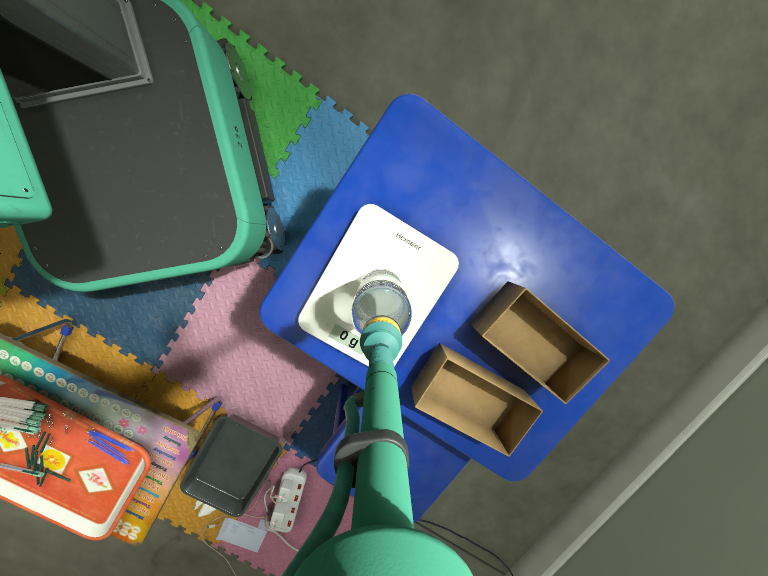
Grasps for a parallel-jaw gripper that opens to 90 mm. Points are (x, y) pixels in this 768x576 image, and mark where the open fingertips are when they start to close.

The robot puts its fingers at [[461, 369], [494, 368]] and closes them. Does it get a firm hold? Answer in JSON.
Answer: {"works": false, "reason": "slips"}

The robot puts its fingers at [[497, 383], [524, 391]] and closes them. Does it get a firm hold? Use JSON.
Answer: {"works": false, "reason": "too_narrow"}

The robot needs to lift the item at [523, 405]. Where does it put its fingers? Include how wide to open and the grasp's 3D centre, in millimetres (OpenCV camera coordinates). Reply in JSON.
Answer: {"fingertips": [[489, 393], [505, 366]], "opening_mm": 51, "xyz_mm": [178, 144, 464]}

